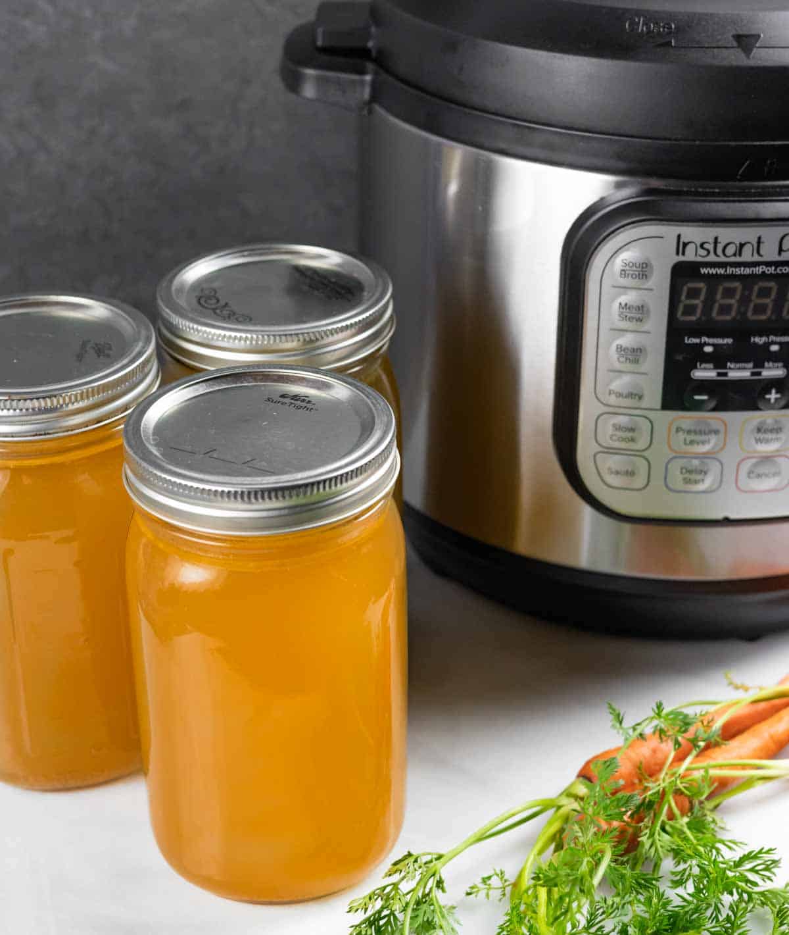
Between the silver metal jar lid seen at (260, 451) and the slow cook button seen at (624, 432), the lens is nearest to the silver metal jar lid.
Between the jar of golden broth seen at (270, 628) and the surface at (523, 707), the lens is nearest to the jar of golden broth seen at (270, 628).
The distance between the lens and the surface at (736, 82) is 69 cm.
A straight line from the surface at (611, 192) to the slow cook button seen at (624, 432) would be 9 cm long.
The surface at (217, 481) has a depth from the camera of 63 cm.
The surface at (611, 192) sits 71 cm from the camera.
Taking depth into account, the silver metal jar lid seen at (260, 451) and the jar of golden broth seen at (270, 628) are 6 cm apart.
